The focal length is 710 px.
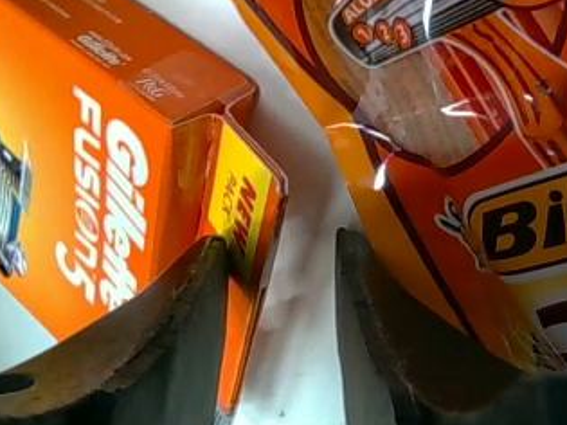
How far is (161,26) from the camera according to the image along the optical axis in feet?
0.520

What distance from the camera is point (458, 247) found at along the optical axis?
0.401 feet

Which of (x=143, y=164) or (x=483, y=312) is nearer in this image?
(x=483, y=312)

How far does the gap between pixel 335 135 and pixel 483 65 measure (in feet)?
0.105

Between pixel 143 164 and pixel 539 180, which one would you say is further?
pixel 143 164

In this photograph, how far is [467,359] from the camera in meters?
0.083

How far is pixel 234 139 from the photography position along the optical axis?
5.45 inches

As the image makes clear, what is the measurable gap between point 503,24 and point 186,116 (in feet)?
0.211

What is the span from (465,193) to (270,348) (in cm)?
8.9

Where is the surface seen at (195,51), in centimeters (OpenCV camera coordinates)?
(-1.9, -3.5, 15.4)

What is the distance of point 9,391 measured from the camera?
0.074 metres

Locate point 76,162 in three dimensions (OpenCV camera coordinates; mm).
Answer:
(-48, -12, 165)

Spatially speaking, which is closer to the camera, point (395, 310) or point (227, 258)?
point (395, 310)

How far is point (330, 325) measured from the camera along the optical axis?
0.170 metres

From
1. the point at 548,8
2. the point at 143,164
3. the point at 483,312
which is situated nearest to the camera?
the point at 548,8

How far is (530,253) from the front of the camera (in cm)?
11.5

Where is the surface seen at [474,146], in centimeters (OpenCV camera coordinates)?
(3.0, -1.0, 11.2)

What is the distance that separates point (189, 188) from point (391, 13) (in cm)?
6.0

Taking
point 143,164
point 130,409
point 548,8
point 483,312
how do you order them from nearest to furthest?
point 130,409
point 548,8
point 483,312
point 143,164

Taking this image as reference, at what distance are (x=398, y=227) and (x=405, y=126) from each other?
2.1 centimetres

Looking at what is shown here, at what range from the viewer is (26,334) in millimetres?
301

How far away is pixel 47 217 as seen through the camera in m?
0.187

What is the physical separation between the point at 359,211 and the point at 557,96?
0.045m
